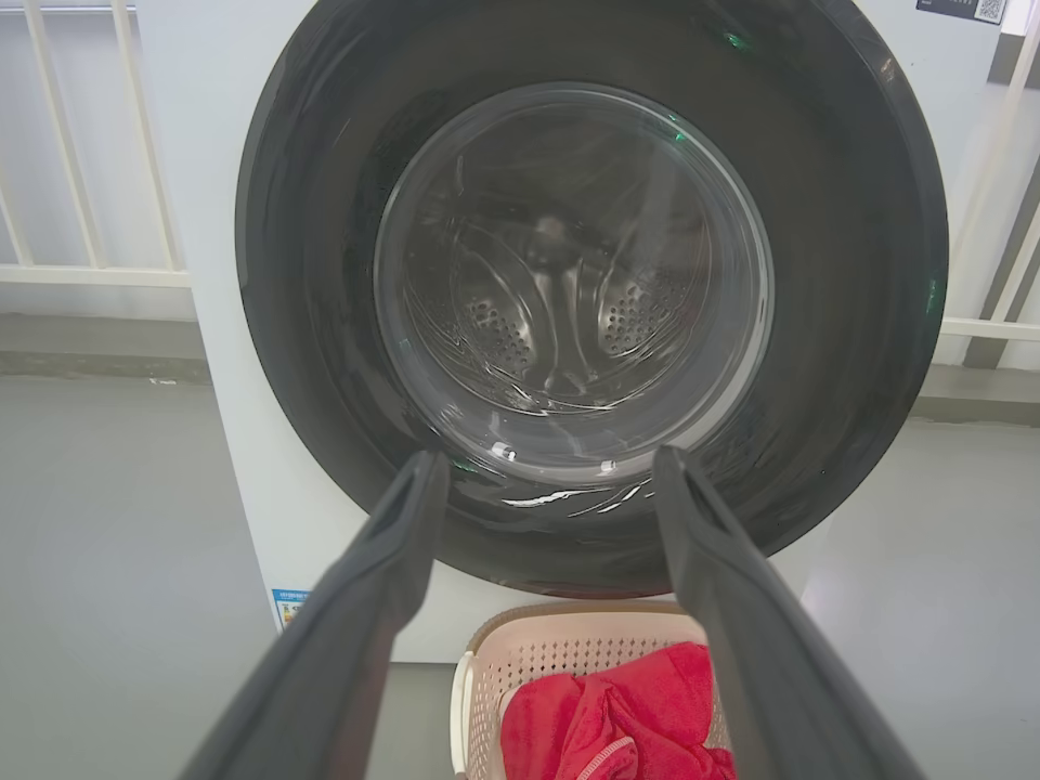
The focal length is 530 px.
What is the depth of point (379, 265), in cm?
42.3
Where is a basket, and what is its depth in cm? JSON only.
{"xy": [525, 661], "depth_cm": 54.7}
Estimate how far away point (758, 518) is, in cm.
44.1
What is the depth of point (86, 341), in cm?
119.7
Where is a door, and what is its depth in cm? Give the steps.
Pixel: (853, 271)
Edges: (243, 298), (944, 298)
Size in pixels = 944 - 243 = 701 px
Real size ≈ 49.8 cm
Distance from the camera = focal length * real size / size in pixels = 530 * 49.8 / 701 = 37.7 cm
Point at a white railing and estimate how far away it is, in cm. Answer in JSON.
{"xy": [18, 271], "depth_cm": 114.2}
